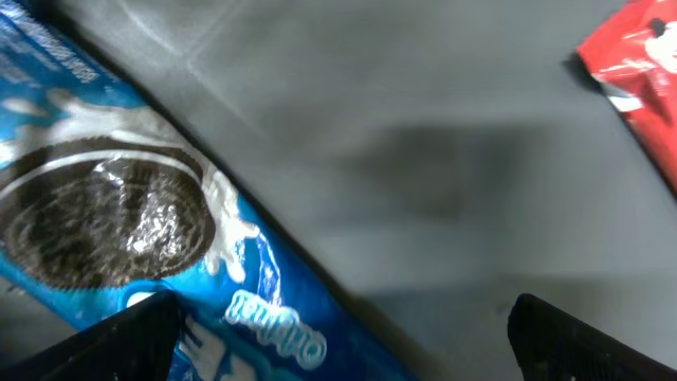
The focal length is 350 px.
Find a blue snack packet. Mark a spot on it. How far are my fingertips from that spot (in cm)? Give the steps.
Where the fingertips would meet: at (337, 312), depth ≈ 9.5 cm
Blue snack packet: at (130, 223), depth ≈ 9.4 cm
Forward = object depth - fingertip depth = 9.4 - 9.5 = -0.1 cm
Right of the fingertips ≈ -5.7 cm
Down from the fingertips ≈ -2.5 cm
Straight-line distance = √(forward² + right² + down²) = √((-0.1)² + (-5.7)² + (-2.5)²) = 6.2 cm
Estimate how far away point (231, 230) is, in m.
0.099
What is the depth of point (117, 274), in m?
0.093
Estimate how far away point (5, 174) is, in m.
0.089
